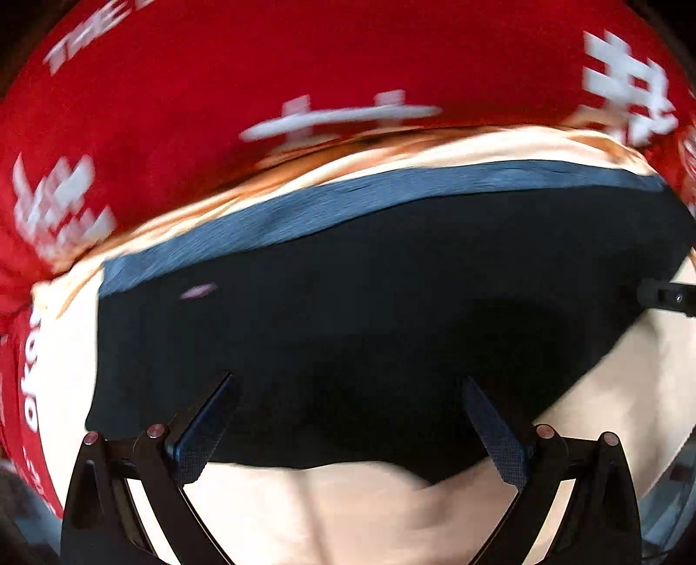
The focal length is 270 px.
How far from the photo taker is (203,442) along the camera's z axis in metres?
0.075

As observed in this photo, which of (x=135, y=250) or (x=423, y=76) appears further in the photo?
(x=135, y=250)

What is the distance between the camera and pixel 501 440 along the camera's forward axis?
2.61 inches

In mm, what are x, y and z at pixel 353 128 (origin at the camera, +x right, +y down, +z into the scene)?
(3, -132, 184)

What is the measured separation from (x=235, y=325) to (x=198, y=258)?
0.241 feet

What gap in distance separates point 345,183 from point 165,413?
230 mm

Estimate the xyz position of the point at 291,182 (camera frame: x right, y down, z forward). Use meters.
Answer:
(-0.046, -0.091, 0.199)

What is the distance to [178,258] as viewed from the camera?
0.196 m

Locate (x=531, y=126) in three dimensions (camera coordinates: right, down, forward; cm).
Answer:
(20.4, -19.0, 20.4)

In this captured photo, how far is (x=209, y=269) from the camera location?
189 mm

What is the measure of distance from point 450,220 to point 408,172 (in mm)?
54

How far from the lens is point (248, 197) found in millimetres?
204

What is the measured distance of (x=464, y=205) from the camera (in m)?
0.179

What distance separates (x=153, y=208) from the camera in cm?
18.8

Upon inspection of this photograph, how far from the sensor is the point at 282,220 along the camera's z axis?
7.62 inches

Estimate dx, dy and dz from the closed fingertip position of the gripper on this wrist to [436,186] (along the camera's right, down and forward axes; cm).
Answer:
(6.7, -11.9, 5.6)

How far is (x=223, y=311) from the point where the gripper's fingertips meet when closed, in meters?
0.101

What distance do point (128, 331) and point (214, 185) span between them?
15.4 cm

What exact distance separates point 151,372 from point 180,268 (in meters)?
0.091

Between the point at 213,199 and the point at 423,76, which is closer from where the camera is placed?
the point at 423,76

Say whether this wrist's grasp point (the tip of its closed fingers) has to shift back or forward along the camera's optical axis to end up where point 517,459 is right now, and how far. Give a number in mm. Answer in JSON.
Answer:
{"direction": "back", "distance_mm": 76}

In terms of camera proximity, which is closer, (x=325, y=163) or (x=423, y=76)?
(x=423, y=76)

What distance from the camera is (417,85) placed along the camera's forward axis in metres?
0.152

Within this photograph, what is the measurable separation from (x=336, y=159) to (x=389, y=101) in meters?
0.066

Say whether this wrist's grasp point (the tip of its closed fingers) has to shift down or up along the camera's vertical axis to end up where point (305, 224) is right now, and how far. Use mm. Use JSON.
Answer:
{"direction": "up", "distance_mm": 87}
